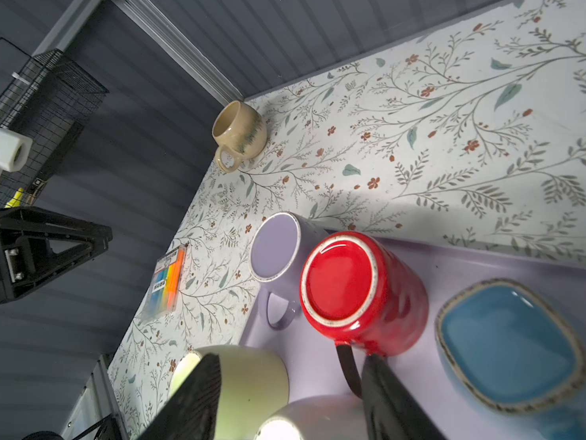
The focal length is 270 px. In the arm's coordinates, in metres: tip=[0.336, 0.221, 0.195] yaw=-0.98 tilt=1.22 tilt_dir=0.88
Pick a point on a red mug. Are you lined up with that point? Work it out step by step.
Red mug: pixel (365, 303)
Where the gripper would land if lowered vertically: (431, 402)
Offset right in the picture ≈ -0.006 m
Offset up in the picture ≈ 0.051 m
Picture right, in the arm's axes = (cos(yaw), sin(yaw)) = (cos(-0.98), sin(-0.98)) = (0.557, -0.830)
Picture up, in the arm's axes = (-sin(yaw), cos(yaw)) = (0.830, 0.557)
Move = offset right · picture right + offset up · picture up = -0.006 · (0.557, -0.830) + 0.051 · (0.830, 0.557) = (0.039, 0.033) m
Goal = tip + move = (0.336, 0.221) + (0.039, 0.033) = (0.375, 0.254) m
Distance to move = √(0.039² + 0.033²) = 0.051 m
Lined up (within 0.02 m)? 0.051 ≥ 0.02, so no
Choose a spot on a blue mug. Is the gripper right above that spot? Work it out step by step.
Blue mug: pixel (520, 362)
Where the gripper would land if lowered vertically: (431, 402)
Offset right in the picture ≈ 0.065 m
Offset up in the picture ≈ 0.004 m
Picture right, in the arm's axes = (cos(yaw), sin(yaw)) = (cos(-0.98), sin(-0.98)) = (0.557, -0.830)
Picture up, in the arm's axes = (-sin(yaw), cos(yaw)) = (0.830, 0.557)
Move = offset right · picture right + offset up · picture up = 0.065 · (0.557, -0.830) + 0.004 · (0.830, 0.557) = (0.040, -0.052) m
Goal = tip + move = (0.336, 0.221) + (0.040, -0.052) = (0.376, 0.169) m
Distance to move = √(0.040² + (-0.052)²) = 0.066 m
Lined up (within 0.02 m)? 0.066 ≥ 0.02, so no
